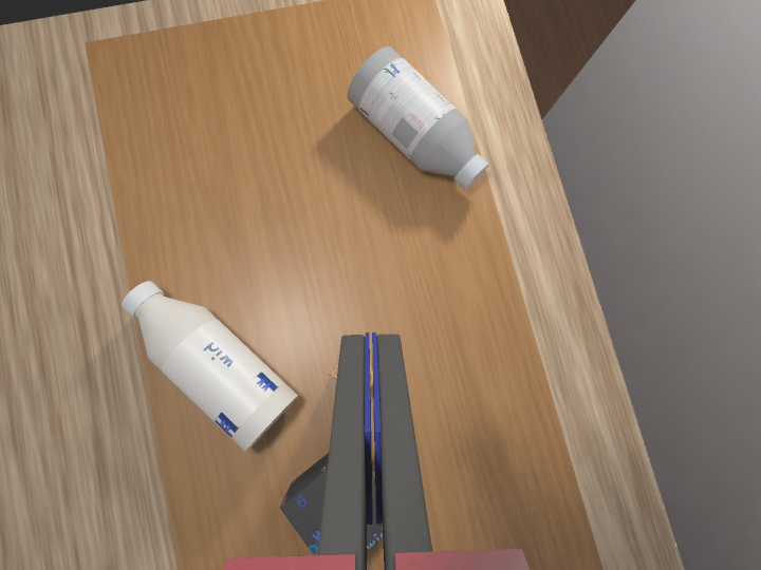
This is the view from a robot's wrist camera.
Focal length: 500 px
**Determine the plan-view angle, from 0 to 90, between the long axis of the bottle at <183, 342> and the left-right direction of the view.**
Approximately 42 deg

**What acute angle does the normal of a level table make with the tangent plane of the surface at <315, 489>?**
Approximately 89 deg

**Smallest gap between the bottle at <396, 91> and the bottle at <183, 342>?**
Approximately 0.21 m

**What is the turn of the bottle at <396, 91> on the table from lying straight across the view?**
Approximately 45 deg

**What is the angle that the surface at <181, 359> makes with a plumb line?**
Approximately 75 deg

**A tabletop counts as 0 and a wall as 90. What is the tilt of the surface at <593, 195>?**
Approximately 90 deg

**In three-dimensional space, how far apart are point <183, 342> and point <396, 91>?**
Approximately 0.27 m

